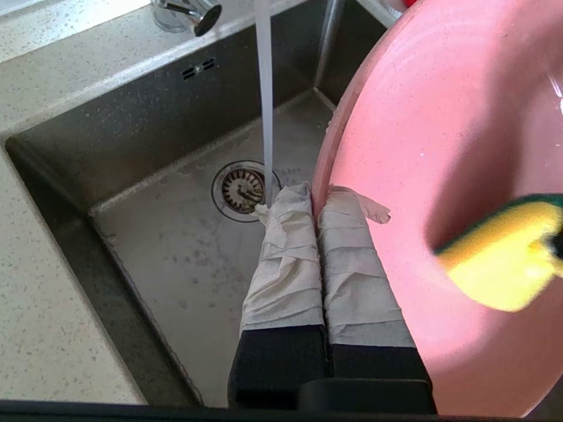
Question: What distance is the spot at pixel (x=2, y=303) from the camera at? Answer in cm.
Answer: 33.1

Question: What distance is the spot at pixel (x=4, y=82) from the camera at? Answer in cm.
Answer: 42.6

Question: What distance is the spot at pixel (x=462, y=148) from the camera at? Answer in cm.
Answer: 19.4

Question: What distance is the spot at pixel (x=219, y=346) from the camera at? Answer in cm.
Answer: 54.4

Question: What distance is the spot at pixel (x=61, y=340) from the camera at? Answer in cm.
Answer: 32.2

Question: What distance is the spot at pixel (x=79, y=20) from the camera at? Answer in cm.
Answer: 45.8

